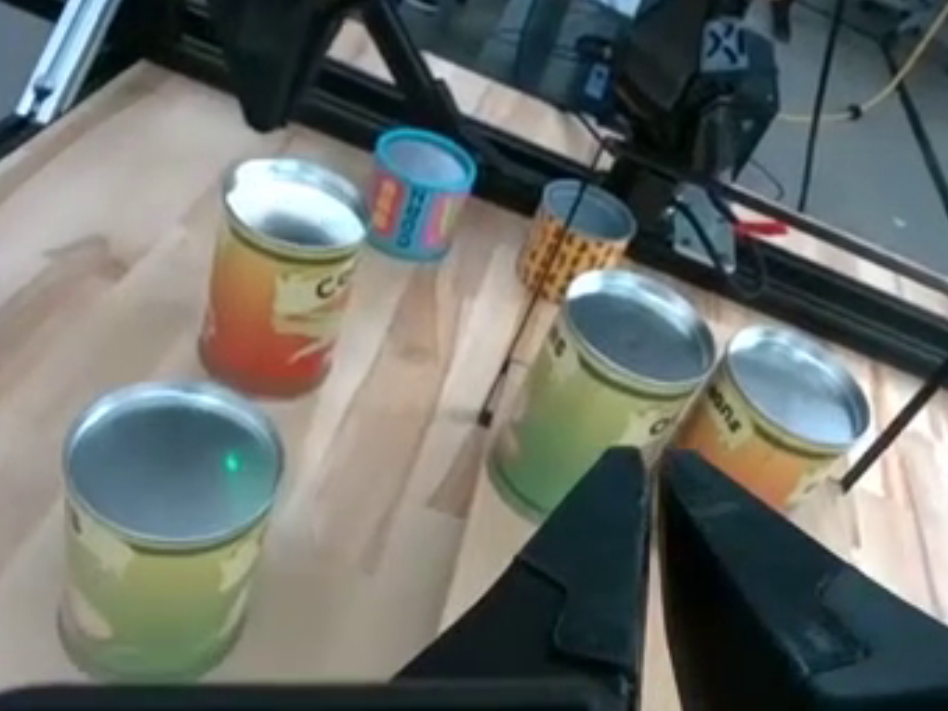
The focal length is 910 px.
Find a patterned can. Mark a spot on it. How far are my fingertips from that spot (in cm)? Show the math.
Where the fingertips would meet: at (671, 498), depth ~ 10.9 cm
Patterned can: at (294, 213), depth ~ 41.1 cm
Forward = object depth - fingertip depth = 41.1 - 10.9 = 30.2 cm
Right of the fingertips ~ -14.1 cm
Down from the fingertips ~ -7.7 cm
Total distance = sqrt(forward**2 + right**2 + down**2) = sqrt(30.2**2 + (-14.1)**2 + (-7.7)**2) = 34.2 cm
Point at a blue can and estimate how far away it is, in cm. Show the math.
Pixel: (425, 177)
Opposite edges: (418, 257), (427, 132)
Span in pixels = sqrt((427 - 418)**2 + (257 - 132)**2) = 125 px
Physical span ~ 8.0 cm
Distance = focal length * physical span / span in pixels = 910 * 8.0 / 125 = 58.2 cm
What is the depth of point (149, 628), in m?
0.304
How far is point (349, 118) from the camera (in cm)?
64.0
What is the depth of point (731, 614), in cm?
7.1
